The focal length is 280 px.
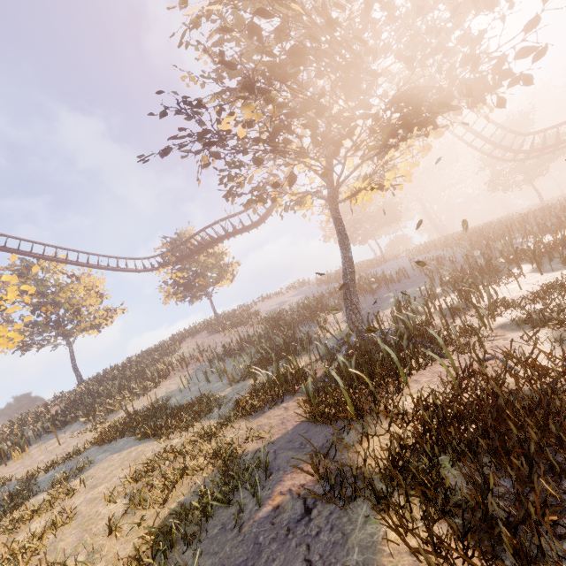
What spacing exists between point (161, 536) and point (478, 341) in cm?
728

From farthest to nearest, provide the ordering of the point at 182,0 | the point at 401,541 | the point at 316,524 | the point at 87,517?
the point at 182,0 → the point at 87,517 → the point at 316,524 → the point at 401,541

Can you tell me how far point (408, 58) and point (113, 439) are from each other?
51.3ft

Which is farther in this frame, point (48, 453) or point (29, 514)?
point (48, 453)

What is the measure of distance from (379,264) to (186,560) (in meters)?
38.9

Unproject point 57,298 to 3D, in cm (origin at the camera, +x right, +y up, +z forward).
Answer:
(-2197, -151, 2762)

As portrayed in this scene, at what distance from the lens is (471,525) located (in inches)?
104

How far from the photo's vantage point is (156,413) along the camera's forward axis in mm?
12898

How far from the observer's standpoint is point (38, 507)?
813 centimetres

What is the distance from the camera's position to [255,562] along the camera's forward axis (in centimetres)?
345

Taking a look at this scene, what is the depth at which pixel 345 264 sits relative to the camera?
10.7m

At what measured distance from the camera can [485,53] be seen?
7645 mm

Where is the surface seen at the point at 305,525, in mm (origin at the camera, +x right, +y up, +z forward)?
(295, -3175, 3701)

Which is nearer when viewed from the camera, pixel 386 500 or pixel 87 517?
pixel 386 500

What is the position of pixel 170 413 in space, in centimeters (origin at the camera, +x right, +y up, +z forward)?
(-457, -528, 1146)

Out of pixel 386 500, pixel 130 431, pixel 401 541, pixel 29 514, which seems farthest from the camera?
pixel 130 431

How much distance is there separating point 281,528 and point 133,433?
947 centimetres

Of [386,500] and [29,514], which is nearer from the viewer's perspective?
[386,500]

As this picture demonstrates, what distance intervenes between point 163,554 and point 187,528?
687 millimetres

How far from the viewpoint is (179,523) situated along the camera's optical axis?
4.61 meters

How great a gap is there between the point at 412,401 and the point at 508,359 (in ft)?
6.32

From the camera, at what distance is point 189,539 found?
4.07m

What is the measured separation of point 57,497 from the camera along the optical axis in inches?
316
